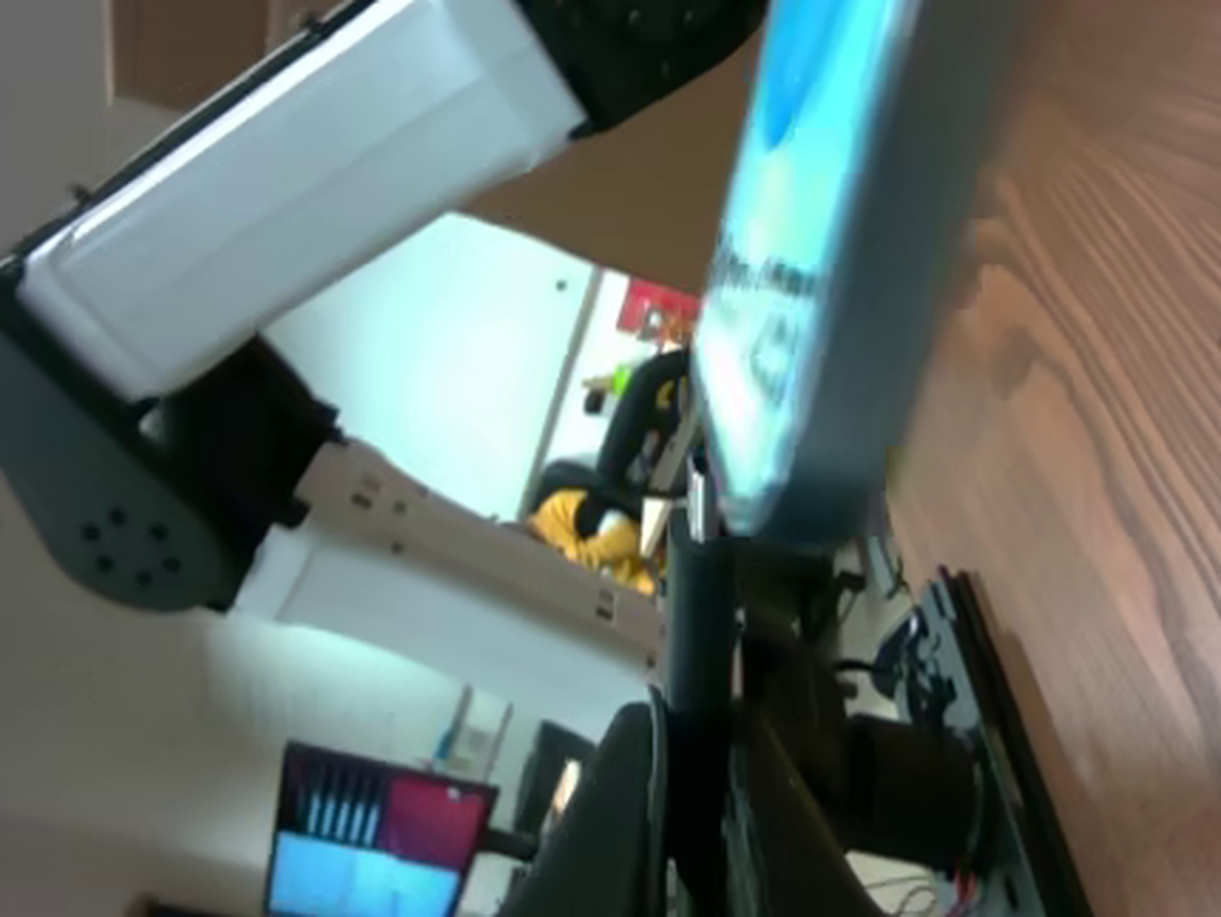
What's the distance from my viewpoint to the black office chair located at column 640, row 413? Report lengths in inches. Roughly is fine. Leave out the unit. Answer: 81
